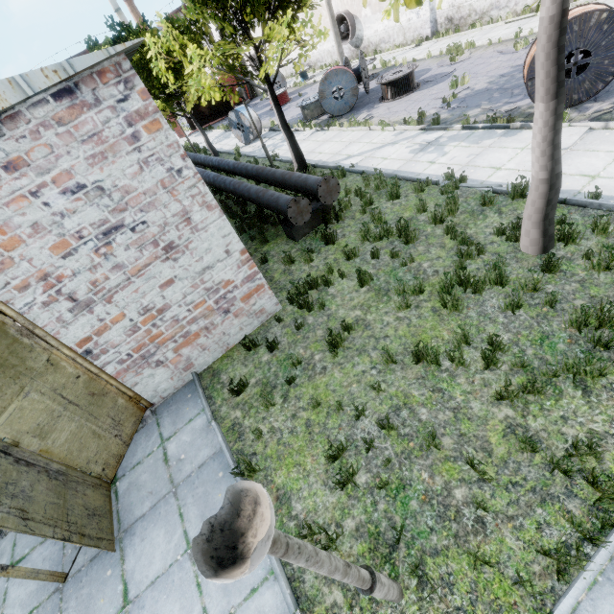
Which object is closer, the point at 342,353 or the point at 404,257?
the point at 342,353

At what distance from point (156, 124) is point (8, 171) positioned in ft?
6.45

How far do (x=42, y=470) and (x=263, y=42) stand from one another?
12715 millimetres

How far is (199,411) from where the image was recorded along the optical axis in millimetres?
6016

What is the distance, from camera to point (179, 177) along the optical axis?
4977 mm

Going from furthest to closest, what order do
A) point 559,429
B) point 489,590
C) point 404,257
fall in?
point 404,257 > point 559,429 > point 489,590

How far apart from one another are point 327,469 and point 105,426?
412cm

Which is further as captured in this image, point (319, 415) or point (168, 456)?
point (168, 456)

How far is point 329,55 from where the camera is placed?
95.7 ft

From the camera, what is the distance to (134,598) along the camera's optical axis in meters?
4.16

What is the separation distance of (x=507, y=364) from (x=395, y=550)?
2.82 meters

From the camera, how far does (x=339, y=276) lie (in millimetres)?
7188

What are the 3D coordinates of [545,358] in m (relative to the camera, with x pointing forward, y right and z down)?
(4.30, 3.34, 0.72)

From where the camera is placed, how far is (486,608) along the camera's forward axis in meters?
2.95

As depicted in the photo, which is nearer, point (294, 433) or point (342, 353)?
point (294, 433)

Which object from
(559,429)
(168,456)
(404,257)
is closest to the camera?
(559,429)

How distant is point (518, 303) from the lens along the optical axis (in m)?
4.90

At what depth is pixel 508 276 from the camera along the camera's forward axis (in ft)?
17.2

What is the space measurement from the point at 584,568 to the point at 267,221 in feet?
33.9

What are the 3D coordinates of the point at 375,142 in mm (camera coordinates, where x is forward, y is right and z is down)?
(12203, 2727, -6540)

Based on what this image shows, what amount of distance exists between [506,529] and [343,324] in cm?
378

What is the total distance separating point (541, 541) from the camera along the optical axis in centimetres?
312

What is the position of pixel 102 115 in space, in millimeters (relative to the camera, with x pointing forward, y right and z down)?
(4172, -2783, -2601)
